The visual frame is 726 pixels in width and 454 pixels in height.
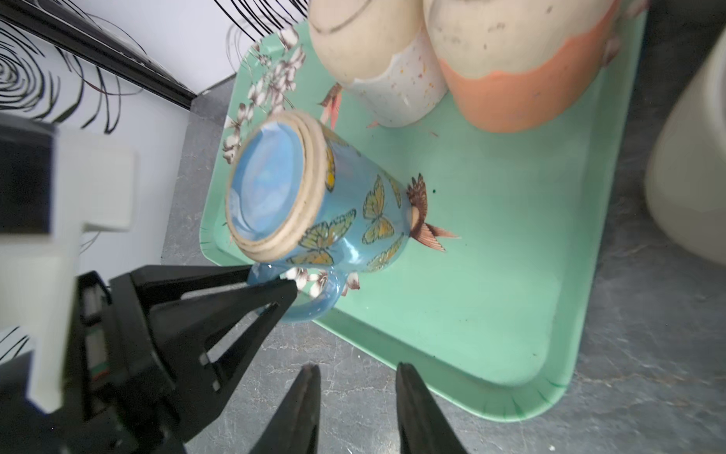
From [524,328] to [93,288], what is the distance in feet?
0.798

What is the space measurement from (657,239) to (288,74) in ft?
1.266

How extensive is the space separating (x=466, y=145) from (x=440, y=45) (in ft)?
0.272

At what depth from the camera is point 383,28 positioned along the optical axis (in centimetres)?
15.7

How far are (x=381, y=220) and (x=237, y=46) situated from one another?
0.449m

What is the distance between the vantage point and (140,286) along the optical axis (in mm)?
132

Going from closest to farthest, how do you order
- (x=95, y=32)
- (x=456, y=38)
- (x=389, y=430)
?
(x=456, y=38), (x=389, y=430), (x=95, y=32)

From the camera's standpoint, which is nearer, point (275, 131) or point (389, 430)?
point (275, 131)

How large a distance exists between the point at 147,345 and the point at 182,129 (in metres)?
0.639

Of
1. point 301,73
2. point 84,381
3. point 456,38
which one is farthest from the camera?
point 301,73

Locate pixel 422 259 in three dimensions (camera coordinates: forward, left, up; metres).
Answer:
(0.207, -0.047, -0.024)

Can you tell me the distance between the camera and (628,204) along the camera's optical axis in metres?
0.149

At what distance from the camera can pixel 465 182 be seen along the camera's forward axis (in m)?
0.198

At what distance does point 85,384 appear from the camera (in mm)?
91

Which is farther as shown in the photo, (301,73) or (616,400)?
(301,73)

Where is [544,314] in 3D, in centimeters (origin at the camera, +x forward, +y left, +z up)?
(16.0, -11.0, -4.9)

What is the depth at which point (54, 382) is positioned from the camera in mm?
85

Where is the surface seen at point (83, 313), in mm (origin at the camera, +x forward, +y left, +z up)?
(114, 126, -36)

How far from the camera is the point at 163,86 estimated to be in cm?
54.3

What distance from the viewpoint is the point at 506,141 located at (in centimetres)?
18.7

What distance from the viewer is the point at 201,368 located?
0.124 metres

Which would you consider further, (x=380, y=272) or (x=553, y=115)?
(x=380, y=272)

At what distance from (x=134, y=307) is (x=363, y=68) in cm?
17.9
